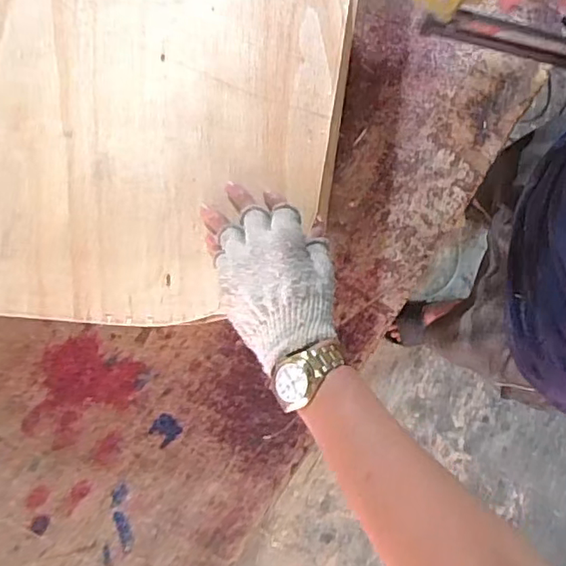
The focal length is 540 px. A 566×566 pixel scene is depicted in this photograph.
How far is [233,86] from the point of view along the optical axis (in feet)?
1.697

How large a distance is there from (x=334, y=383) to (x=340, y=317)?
0.213 meters

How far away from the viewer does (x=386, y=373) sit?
1319mm

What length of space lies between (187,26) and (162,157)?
137 millimetres

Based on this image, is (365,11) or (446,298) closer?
(365,11)

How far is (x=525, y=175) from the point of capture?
58.4cm

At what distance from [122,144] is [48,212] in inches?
3.45

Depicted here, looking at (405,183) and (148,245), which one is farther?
(405,183)

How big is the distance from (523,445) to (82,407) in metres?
1.015

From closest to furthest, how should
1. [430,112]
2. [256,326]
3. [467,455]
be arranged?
[256,326]
[430,112]
[467,455]

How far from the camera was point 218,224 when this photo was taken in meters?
0.503

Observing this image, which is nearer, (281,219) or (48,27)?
(281,219)

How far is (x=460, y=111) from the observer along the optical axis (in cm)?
60.1

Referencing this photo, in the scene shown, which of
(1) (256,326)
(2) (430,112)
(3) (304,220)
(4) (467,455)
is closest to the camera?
(1) (256,326)

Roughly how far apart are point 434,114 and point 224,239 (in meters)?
0.306

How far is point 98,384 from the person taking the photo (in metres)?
0.637

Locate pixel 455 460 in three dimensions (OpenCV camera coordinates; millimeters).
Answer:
(415, 404, 1266)

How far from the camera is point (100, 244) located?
523 mm

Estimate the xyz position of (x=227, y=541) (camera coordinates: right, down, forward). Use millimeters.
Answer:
(-44, 252, 608)

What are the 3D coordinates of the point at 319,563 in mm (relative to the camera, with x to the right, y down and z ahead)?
(103, 598, 1285)

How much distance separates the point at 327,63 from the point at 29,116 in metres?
0.279

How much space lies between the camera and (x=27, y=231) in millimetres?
531

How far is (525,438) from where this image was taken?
124.4 centimetres
